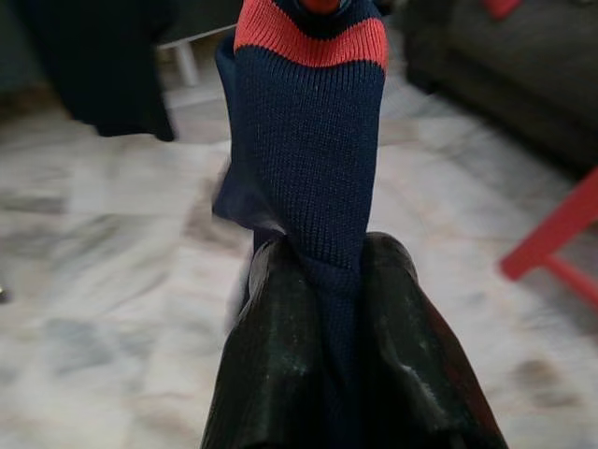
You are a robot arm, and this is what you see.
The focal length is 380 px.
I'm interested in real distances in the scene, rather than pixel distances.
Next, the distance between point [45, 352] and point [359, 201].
915 millimeters
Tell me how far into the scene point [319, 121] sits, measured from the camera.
71 millimeters
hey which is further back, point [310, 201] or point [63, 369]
point [63, 369]
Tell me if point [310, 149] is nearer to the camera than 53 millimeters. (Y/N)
N
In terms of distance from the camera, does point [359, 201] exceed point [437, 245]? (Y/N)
N
